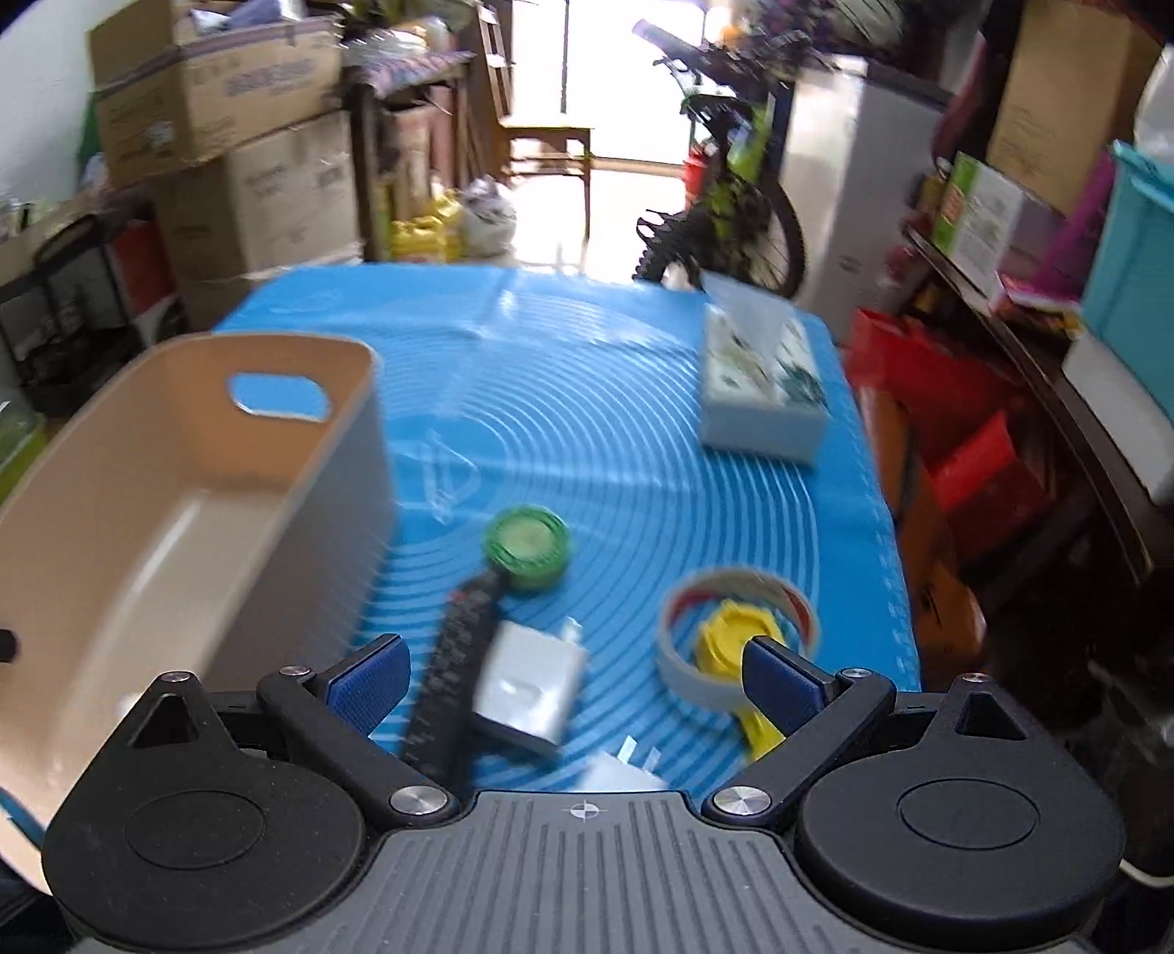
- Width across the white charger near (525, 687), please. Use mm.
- To fit around the white charger near (525, 687), the fingers should spread 44 millimetres.
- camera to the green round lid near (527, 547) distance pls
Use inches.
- The distance between the lens and the green round lid near (527, 547) is 11.8 inches.
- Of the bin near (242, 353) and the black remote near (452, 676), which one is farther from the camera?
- Checking the black remote near (452, 676) against the bin near (242, 353), the farther from the camera turns out to be the bin.
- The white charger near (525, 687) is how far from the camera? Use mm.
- The depth of the white charger near (525, 687) is 237 millimetres.
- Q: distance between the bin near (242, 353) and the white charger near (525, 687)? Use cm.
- The white charger near (525, 687) lies at a distance from the bin near (242, 353) of about 25.6 centimetres.
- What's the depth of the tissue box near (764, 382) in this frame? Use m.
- Along the camera's viewing axis, the tissue box near (764, 382) is 0.360 metres out.
